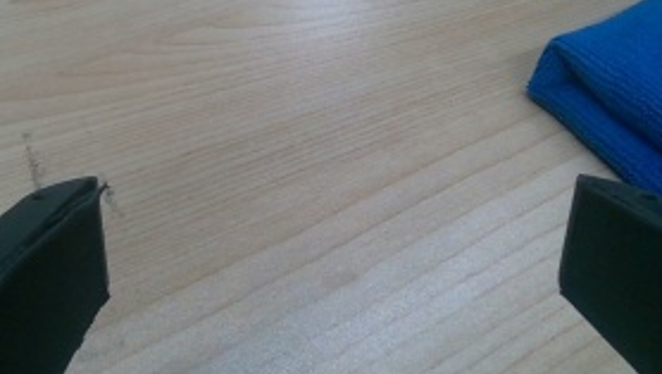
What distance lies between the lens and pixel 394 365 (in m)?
0.142

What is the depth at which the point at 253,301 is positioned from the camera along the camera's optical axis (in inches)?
5.81

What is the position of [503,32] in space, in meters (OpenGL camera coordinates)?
(0.073, 0.066, -0.226)

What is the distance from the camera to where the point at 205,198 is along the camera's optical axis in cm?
16.5

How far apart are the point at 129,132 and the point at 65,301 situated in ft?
0.378

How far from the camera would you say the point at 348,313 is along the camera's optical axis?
0.488ft

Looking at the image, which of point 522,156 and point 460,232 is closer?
point 460,232

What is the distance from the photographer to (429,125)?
192 mm

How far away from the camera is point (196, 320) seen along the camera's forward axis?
0.467ft

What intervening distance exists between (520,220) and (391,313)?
0.055 m

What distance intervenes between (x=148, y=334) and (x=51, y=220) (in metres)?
0.077

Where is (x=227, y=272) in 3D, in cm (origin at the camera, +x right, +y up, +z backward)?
(-3.1, -2.5, -15.1)

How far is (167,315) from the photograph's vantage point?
0.467ft

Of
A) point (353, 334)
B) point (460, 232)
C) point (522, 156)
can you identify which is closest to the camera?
point (353, 334)

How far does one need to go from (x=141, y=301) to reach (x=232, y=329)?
2.7 centimetres

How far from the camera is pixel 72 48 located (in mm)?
197

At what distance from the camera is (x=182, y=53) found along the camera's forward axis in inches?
7.91

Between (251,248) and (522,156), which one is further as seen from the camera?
(522,156)

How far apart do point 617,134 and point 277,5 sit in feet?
0.460

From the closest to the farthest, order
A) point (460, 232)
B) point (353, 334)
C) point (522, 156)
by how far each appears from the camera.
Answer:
point (353, 334) → point (460, 232) → point (522, 156)

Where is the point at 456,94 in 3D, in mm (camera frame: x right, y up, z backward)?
(47, 36, -202)

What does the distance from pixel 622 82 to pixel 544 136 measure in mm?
29
